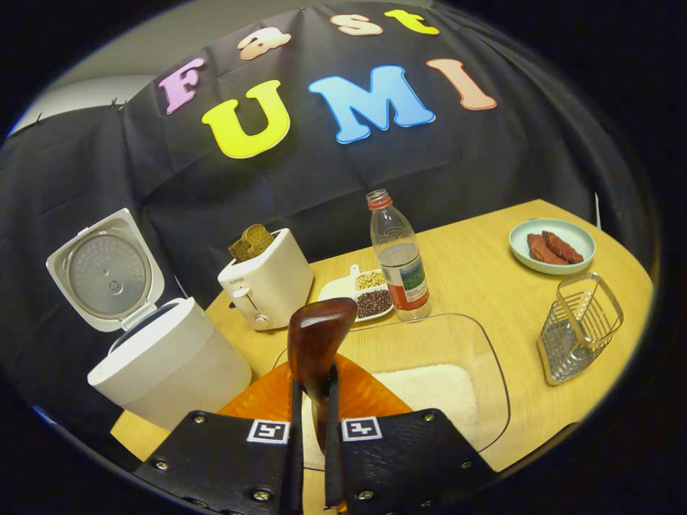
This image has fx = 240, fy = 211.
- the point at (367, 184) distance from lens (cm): 69.9
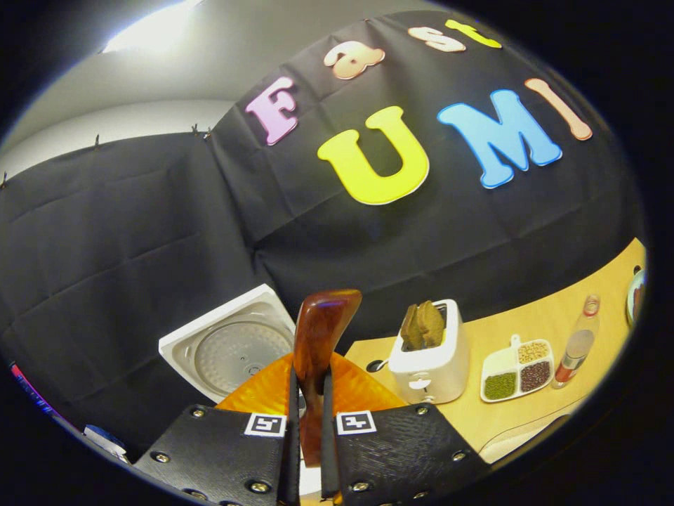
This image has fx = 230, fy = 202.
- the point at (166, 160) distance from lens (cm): 85.0
